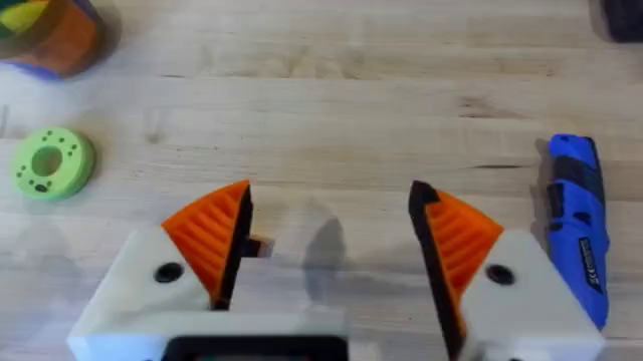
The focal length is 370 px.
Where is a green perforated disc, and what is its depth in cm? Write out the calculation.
Pixel: (52, 165)
Edge pixels: (12, 163), (93, 163)
Span in the image = 93 − 12 = 81 px
Real span ≈ 9.1 cm
Depth = focal length × real span / span in the image = 370 × 9.1 / 81 = 41.6 cm
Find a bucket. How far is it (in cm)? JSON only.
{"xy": [52, 43], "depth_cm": 40.6}
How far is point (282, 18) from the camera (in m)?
0.473
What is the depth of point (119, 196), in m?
0.430
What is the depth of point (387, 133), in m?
0.428
